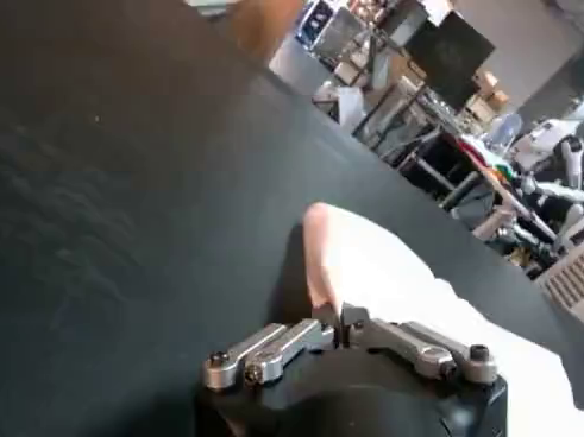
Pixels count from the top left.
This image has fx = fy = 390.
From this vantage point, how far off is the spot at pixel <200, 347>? 187 millimetres
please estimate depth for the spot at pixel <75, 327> 160 millimetres
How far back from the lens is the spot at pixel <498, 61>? 6006 millimetres
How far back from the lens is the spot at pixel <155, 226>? 224 millimetres
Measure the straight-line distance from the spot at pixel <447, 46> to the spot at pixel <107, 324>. 2418 millimetres
